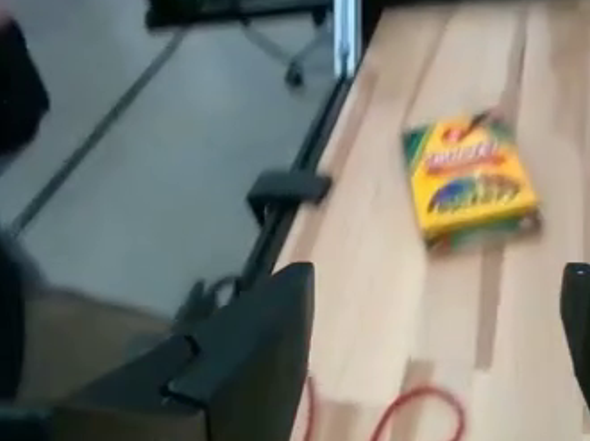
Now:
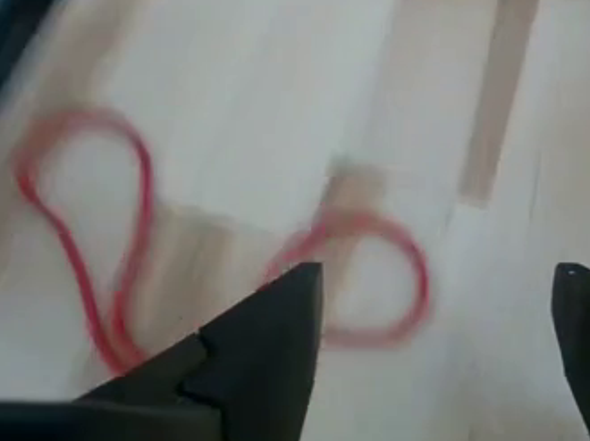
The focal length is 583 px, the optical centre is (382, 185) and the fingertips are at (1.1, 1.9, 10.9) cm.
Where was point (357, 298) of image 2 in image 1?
[425, 432]
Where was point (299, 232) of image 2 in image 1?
[391, 403]
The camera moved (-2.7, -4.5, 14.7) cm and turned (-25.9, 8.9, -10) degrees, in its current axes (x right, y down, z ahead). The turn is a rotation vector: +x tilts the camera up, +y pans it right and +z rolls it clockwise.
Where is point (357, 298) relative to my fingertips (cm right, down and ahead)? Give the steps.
Match in image 1: (425, 432)
Lens distortion: small
With the camera's turn undone = (425, 432) rotated by (25.9, -8.9, 10) degrees = (315, 152)
Disparity in y = 152 − 298 = -146 px
Pixels from centre = 152 − 185 = -33 px
Depth = (focal length × move down − pixels from centre × move ahead) / disparity = (583 × (-4.5) − (-33) × 14.7) / (-146) = (-2623.5 − (-485.1)) / (-146) = -2138.4 / (-146) = 14.6 cm
Right of the camera = (x − centre x) × depth / focal length = (357 − 382) × 14.6 / 583 = -0.6 cm
Down from the camera = (y − centre y) × depth / focal length = (298 − 185) × 14.6 / 583 = 2.8 cm
From the fingertips = (right, down, depth) − fingertips = (-0.6, 2.8, 14.6) − (1.1, 1.9, 10.9) = (-1.7, 0.9, 3.7) cm
Is that point where the fingertips would close? no
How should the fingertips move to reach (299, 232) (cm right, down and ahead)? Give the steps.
Match in image 1: (391, 403)
Lens distortion: small
With the camera's turn undone = (391, 403) rotated by (25.9, -8.9, 10) degrees = (287, 122)
Disparity in y = 122 − 232 = -110 px
Pixels from centre = 122 − 185 = -63 px
Depth = (focal length × move down − pixels from centre × move ahead) / disparity = (583 × (-4.5) − (-63) × 14.7) / (-110) = (-2623.5 − (-926.1)) / (-110) = -1697.4 / (-110) = 15.4 cm
Right of the camera = (x − centre x) × depth / focal length = (299 − 382) × 15.4 / 583 = -2.2 cm
Down from the camera = (y − centre y) × depth / focal length = (232 − 185) × 15.4 / 583 = 1.2 cm
From the fingertips = (right, down, depth) − fingertips = (-2.2, 1.2, 15.4) − (1.1, 1.9, 10.9) = (-3.3, -0.7, 4.5) cm
Is that point where the fingertips would close? no
